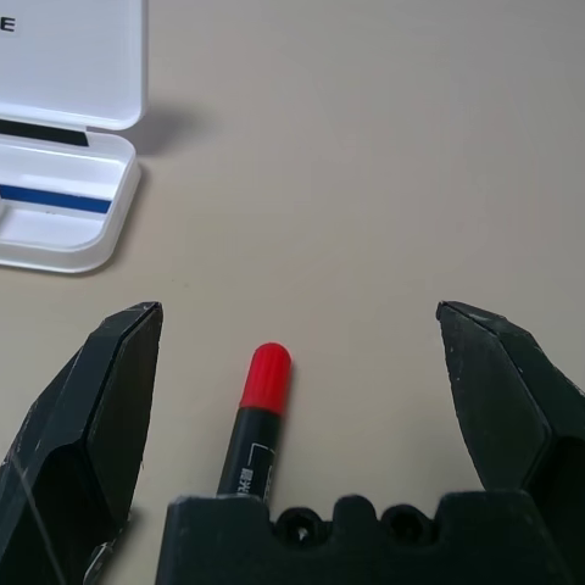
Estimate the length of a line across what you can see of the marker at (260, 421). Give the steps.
Real size: about 1.8 cm
Opposite edges: (236, 416), (282, 426)
Apparent size = sqrt((282 - 236)^2 + (426 - 416)^2) = 47 px
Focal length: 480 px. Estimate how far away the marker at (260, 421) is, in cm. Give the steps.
Depth = focal length * real size / apparent size = 480 * 1.8 / 47 = 18.4 cm
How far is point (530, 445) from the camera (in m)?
0.08
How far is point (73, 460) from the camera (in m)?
0.07
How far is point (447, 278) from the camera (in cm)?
24.7
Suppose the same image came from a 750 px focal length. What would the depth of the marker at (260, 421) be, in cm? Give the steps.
Depth = focal length * real size / apparent size = 750 * 1.8 / 47 = 28.7 cm
